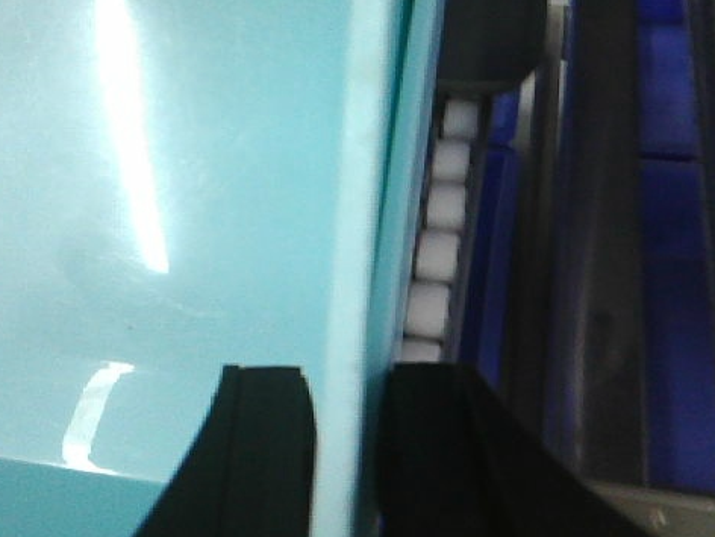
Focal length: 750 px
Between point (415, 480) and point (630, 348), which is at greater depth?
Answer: point (630, 348)
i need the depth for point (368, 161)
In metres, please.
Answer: 0.108 meters
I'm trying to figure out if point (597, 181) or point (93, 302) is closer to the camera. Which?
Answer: point (93, 302)
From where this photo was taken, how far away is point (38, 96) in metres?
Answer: 0.197 meters
